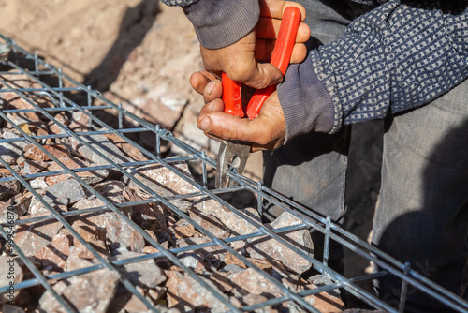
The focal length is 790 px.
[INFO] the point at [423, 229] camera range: 82.5 cm
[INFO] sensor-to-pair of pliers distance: 78.4 cm
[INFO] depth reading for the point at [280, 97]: 75.8 cm
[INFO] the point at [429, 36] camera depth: 76.5 cm
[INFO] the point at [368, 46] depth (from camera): 77.9 cm
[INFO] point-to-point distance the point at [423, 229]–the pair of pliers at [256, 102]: 22.1 cm
